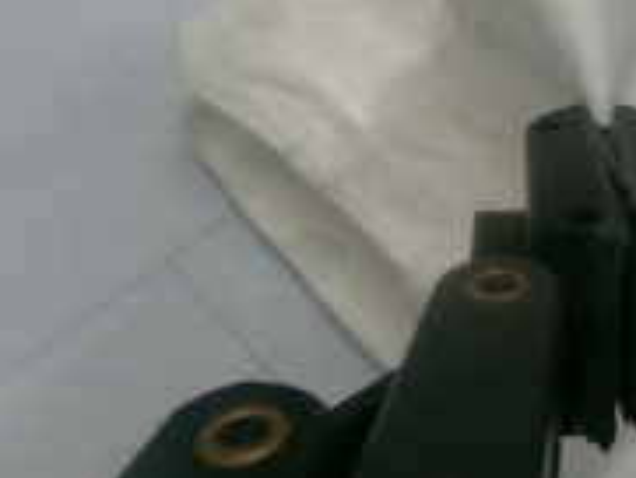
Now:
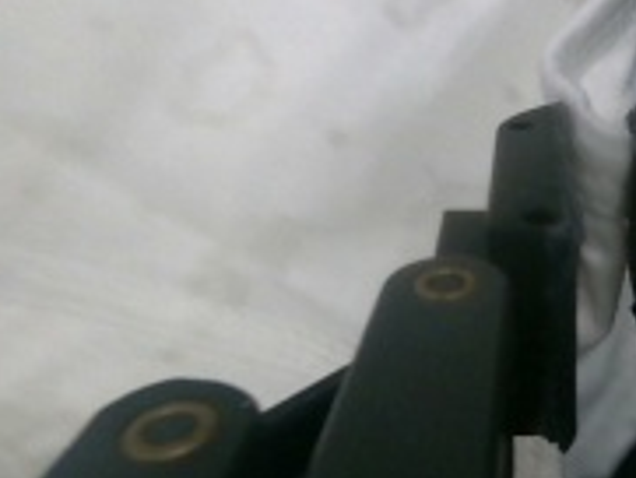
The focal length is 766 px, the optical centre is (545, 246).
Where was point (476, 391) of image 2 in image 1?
on the gripper
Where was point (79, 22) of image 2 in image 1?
out of view
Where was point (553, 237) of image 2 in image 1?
on the gripper
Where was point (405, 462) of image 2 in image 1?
on the gripper
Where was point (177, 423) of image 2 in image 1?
on the gripper
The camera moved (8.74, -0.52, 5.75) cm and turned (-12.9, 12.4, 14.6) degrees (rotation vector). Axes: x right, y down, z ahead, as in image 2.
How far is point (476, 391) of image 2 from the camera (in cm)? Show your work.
Match in image 1: it moves with the camera, so can't triangulate
Estimated depth ≈ 6.5 cm
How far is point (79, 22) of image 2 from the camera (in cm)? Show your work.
Match in image 1: out of view, so can't triangulate
Estimated depth ≈ 12.9 cm
